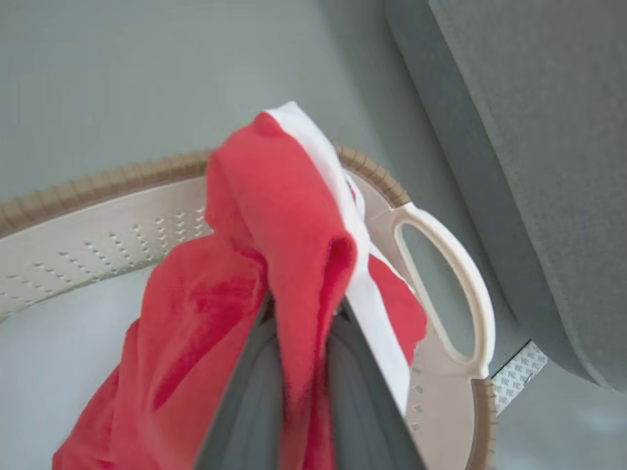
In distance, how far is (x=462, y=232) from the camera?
15.83 inches

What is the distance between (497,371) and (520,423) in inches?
2.88

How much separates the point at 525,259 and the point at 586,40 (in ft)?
0.598

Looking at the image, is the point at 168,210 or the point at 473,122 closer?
the point at 168,210

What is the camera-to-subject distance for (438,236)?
6.60 inches

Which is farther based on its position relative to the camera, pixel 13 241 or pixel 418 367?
pixel 418 367

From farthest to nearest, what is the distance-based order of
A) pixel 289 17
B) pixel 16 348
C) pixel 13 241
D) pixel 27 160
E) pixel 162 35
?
pixel 289 17
pixel 162 35
pixel 27 160
pixel 16 348
pixel 13 241

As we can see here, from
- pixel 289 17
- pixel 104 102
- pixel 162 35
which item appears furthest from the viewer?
pixel 289 17

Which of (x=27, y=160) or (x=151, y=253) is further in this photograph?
(x=27, y=160)

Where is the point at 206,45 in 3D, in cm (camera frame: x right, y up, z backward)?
(-11.3, 20.2, -33.6)

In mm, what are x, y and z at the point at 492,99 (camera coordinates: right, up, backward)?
(155, 118, -285)

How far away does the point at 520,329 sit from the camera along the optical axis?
0.407 m

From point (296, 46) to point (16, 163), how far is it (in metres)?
0.313

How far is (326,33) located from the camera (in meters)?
0.412

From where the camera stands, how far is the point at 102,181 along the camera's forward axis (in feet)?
0.459

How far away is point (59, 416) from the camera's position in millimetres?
177

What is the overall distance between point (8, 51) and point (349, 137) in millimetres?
336

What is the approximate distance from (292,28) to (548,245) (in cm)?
36.4

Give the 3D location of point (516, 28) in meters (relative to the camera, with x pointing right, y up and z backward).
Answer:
(0.156, 0.159, -0.251)

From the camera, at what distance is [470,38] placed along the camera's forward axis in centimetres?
28.2

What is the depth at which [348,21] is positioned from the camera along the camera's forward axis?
43.0 centimetres

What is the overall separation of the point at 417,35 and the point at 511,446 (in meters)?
0.496

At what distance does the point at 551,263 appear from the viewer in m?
0.291
